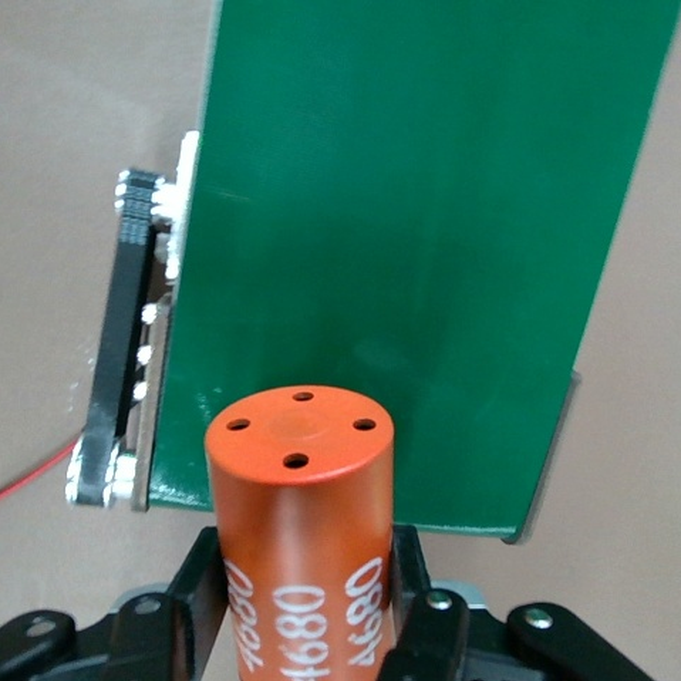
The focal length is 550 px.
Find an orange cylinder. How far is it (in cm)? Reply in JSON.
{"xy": [303, 491], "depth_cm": 11.7}
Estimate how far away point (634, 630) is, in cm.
34.7
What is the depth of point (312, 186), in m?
0.18
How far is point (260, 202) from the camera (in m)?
0.18
